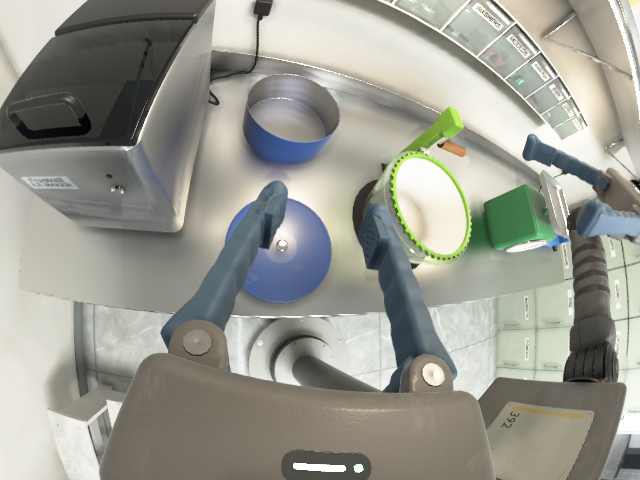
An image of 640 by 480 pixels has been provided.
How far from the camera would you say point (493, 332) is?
1.814 m

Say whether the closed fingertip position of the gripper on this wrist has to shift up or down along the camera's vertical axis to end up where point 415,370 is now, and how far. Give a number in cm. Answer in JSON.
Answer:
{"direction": "down", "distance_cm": 6.2}

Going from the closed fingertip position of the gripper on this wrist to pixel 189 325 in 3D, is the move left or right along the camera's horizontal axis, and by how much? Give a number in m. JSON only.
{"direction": "left", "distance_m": 0.044}

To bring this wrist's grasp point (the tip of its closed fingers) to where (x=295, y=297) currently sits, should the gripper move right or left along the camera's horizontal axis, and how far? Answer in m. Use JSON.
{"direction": "left", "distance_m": 0.046}

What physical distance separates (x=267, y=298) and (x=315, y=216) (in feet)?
0.592

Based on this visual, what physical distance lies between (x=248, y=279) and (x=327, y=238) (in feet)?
0.552

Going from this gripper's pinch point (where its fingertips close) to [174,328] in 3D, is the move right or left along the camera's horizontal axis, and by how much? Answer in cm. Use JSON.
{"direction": "left", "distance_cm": 5.0}

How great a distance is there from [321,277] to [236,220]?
0.186 metres

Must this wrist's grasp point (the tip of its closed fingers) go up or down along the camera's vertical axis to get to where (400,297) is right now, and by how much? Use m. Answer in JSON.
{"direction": "down", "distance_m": 0.045}

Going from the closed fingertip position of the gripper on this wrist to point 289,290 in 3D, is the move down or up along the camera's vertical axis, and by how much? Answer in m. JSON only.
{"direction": "down", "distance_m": 0.107}

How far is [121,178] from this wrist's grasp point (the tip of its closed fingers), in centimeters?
21.5

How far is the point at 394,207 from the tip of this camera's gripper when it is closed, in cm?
26.2

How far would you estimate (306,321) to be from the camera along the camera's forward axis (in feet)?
4.096

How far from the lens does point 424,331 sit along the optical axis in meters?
0.091

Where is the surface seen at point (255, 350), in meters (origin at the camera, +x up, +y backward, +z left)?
(-0.536, -1.124, 0.313)

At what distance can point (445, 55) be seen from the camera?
478mm

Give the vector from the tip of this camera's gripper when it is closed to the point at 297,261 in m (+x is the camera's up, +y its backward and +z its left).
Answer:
(-0.057, -0.277, 0.044)

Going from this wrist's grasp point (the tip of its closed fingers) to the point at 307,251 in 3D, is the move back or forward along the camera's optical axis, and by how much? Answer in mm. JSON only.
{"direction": "forward", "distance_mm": 288}

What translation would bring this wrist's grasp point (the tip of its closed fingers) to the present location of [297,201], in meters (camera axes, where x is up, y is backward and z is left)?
(0.055, -0.307, 0.047)

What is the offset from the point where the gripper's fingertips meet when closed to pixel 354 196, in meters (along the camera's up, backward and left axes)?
(0.078, -0.377, -0.073)
